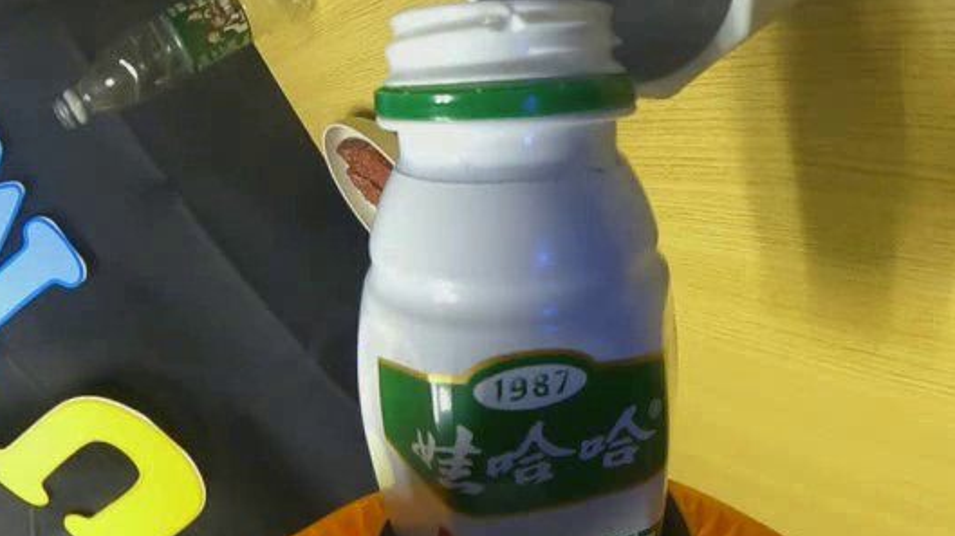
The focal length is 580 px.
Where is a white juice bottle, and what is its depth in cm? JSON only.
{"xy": [517, 403], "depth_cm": 8.3}
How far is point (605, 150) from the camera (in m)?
0.09
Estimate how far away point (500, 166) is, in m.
0.08
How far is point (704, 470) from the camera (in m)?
0.47
